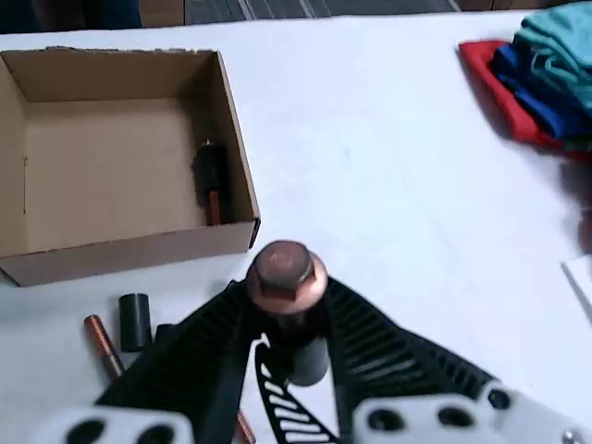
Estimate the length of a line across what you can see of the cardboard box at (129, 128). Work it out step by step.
True size ≈ 16.0 cm
Endpoints: (129, 52), (129, 268)
Apparent size = 268 − 52 = 216 px
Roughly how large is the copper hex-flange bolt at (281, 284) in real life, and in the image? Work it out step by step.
True size ≈ 1.9 cm
Endpoints: (262, 308), (309, 251)
Apparent size = √((309 − 262)² + (308 − 251)²) = 74 px
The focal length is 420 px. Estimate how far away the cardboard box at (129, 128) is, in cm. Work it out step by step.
Depth = focal length × true size / apparent size = 420 × 16.0 / 216 = 31.1 cm
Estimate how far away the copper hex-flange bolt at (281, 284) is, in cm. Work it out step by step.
Depth = focal length × true size / apparent size = 420 × 1.9 / 74 = 10.8 cm
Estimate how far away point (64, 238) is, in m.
0.285
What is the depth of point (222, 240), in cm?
28.0
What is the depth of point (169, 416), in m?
0.073
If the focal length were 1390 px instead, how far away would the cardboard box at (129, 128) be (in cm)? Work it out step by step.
Depth = focal length × true size / apparent size = 1390 × 16.0 / 216 = 103.0 cm
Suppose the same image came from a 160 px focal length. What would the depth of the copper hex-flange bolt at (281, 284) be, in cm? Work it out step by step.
Depth = focal length × true size / apparent size = 160 × 1.9 / 74 = 4.1 cm
